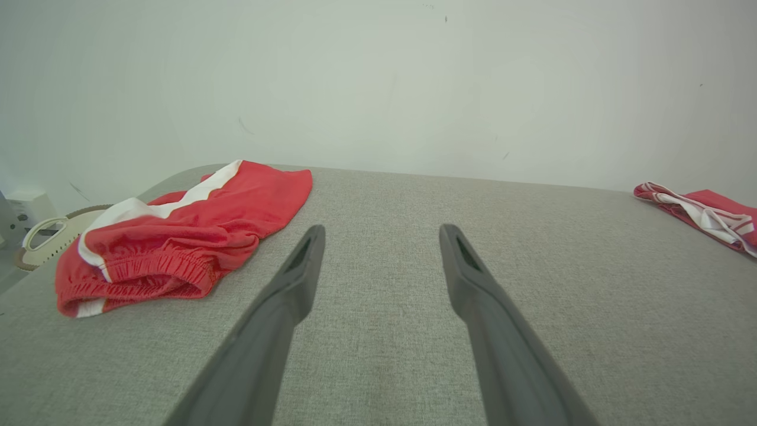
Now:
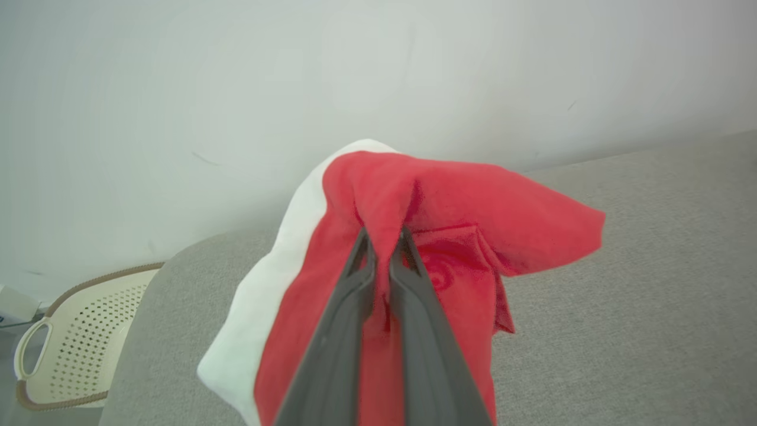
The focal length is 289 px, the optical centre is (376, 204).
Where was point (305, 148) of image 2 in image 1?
[320, 134]
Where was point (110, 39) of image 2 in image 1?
[234, 39]
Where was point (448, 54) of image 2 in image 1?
[421, 90]
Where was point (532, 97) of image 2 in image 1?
[481, 133]
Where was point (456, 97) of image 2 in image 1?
[426, 121]
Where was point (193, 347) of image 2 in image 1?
hidden
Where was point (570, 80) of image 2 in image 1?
[508, 126]
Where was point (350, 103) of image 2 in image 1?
[356, 109]
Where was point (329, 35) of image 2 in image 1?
[352, 64]
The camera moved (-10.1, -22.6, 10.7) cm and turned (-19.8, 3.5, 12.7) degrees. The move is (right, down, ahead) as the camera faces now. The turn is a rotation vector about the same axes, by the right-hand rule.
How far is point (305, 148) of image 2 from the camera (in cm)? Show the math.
Match in image 1: (320, 134)
Lens distortion: small
Corrected for the turn = (320, 134) rotated by (19.8, -3.5, -12.7) degrees = (262, 32)
Shift in y = 32 − 148 = -116 px
Pixels from centre = 32 − 204 = -172 px
Depth = (focal length × move down − pixels from centre × move ahead) ÷ shift = (289 × (-22.6) − (-172) × 10.7) ÷ (-116) = (-6531.4 − (-1840.4)) ÷ (-116) = -4691 ÷ (-116) = 40.4 cm
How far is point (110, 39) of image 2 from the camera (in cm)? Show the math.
Match in image 1: (234, 39)
Lens distortion: too large to triangulate
Depth by eye ≈ 27.6 cm
